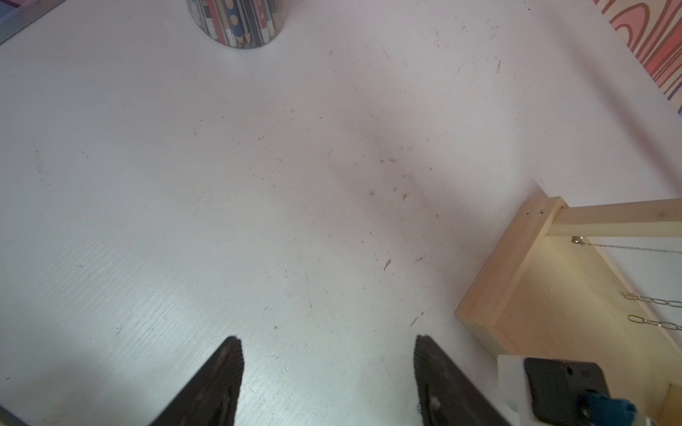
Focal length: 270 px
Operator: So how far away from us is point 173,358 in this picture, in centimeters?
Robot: Relative to the camera, point 173,358 sits at a depth of 19.3 centimeters.
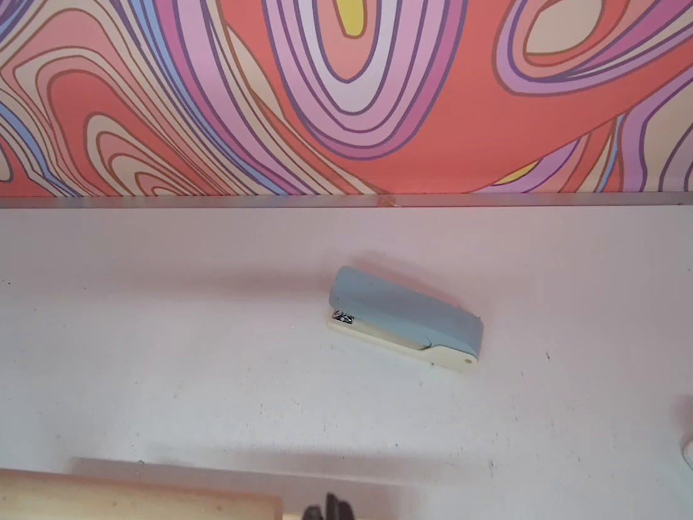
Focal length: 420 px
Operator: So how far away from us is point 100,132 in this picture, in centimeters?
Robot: Relative to the camera, point 100,132 sits at a depth of 50.2 centimeters.
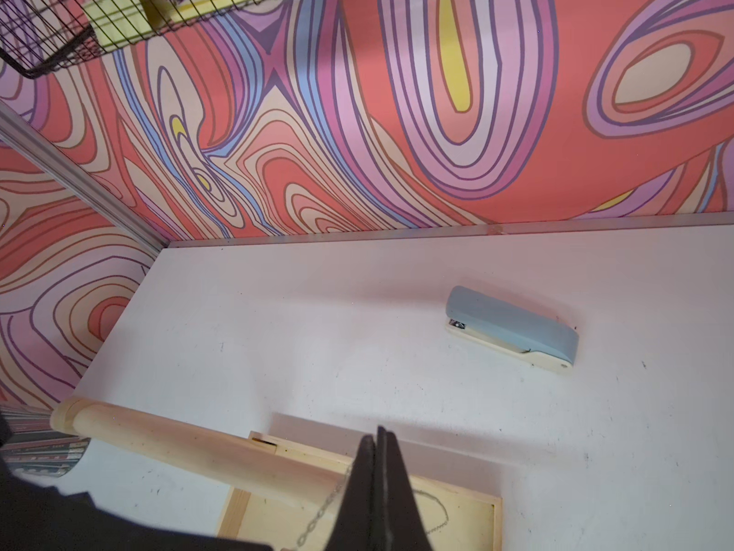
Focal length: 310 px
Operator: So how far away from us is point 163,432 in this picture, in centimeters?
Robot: Relative to the camera, point 163,432 sits at a depth of 19.4 centimeters.
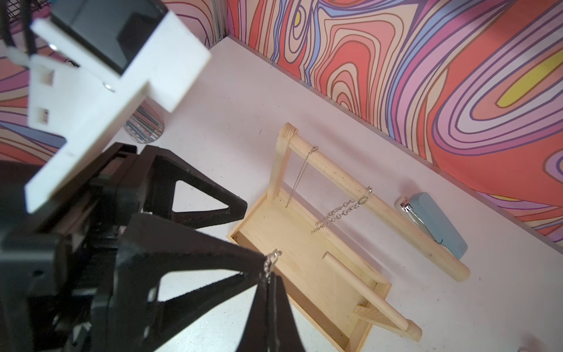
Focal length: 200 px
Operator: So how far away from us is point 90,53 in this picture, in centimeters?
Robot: Relative to the camera, point 90,53 sits at a depth of 7.1 centimeters.
